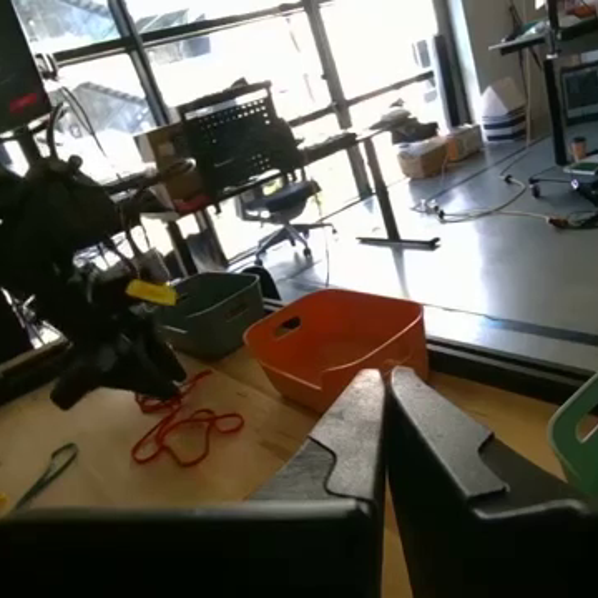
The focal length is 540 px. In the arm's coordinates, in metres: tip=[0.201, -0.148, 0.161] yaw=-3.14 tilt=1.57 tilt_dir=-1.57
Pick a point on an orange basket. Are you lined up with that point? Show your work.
Orange basket: pixel (338, 333)
Going straight down, the gripper lands: below the picture
Offset right in the picture ≈ -0.054 m
Offset up in the picture ≈ 0.377 m
Picture right, in the arm's axes = (cos(yaw), sin(yaw)) = (cos(-3.14), sin(-3.14)) = (-1.000, -0.002)
Picture up, in the arm's axes = (-sin(yaw), cos(yaw)) = (0.002, -1.000)
Move = offset right × picture right + offset up × picture up = -0.054 × (-1.000, -0.002) + 0.377 × (0.002, -1.000) = (0.055, -0.377) m
Goal = tip + move = (0.201, -0.148) + (0.055, -0.377) = (0.256, -0.525) m
Length of the move = √(0.055² + (-0.377)²) = 0.381 m
Lined up (within 0.02 m)? 0.381 ≥ 0.02, so no
